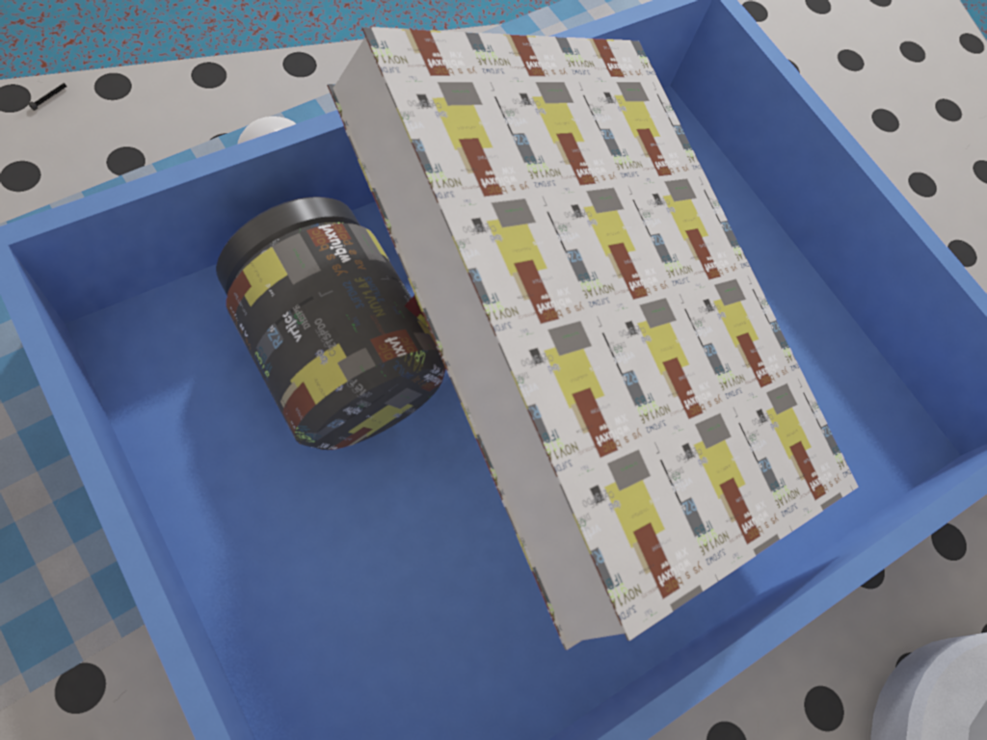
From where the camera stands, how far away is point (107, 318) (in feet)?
1.317

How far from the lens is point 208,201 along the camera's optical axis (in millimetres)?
376

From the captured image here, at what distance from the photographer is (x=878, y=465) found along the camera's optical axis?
43.5 centimetres

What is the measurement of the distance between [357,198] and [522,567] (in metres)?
0.213

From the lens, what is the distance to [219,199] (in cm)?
37.9

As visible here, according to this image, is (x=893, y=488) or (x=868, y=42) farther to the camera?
(x=868, y=42)

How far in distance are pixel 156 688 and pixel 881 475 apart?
1.209 feet

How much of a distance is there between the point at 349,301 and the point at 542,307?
9.4 centimetres

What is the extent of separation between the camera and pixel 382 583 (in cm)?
37.2

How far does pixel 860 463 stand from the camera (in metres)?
0.434

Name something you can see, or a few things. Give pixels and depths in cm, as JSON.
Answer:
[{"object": "bolt", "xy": [46, 96], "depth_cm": 44.6}, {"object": "book", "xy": [589, 315], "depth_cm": 30.0}]

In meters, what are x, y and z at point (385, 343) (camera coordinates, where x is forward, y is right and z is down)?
(0.336, -0.045, -0.011)

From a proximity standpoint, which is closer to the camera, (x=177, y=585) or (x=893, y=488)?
(x=177, y=585)

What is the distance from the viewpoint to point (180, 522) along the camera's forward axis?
0.368 metres

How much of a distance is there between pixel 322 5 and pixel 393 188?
1.263 metres

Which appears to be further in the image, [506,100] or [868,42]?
[868,42]

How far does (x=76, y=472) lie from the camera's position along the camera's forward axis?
1.224 ft

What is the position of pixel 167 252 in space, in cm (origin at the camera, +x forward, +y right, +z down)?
(39.2, -15.7, -5.6)
